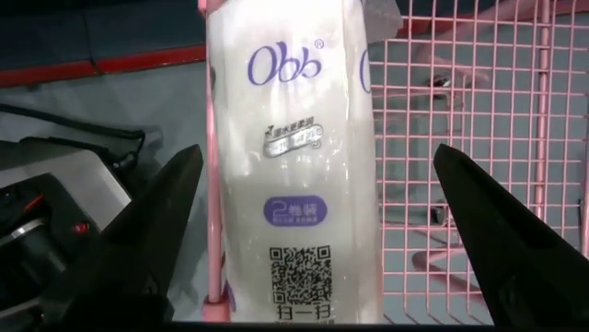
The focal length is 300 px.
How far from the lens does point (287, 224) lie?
12.8cm

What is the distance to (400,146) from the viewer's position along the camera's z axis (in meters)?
0.858

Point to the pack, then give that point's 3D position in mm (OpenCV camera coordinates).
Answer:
[294, 184], at (3, 7, 128)

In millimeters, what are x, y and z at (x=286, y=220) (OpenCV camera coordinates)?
(-1, 23, 128)

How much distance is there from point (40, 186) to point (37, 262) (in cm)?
16.7

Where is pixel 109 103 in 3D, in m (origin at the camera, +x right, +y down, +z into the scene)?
(-0.476, -0.169, 0.808)

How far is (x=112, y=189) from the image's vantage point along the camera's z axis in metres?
0.633

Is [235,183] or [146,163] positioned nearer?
[235,183]

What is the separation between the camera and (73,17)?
72.8 cm

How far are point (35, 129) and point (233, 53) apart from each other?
92.9 cm

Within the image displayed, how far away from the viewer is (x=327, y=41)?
12.9cm

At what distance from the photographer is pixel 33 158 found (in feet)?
2.054

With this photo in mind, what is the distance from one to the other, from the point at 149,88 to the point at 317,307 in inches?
32.41

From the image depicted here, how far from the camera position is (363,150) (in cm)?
13.4

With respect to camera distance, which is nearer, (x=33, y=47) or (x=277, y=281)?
(x=277, y=281)

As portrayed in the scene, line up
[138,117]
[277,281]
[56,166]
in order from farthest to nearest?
1. [138,117]
2. [56,166]
3. [277,281]

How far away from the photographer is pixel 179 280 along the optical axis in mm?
853

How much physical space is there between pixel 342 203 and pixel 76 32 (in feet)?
2.870
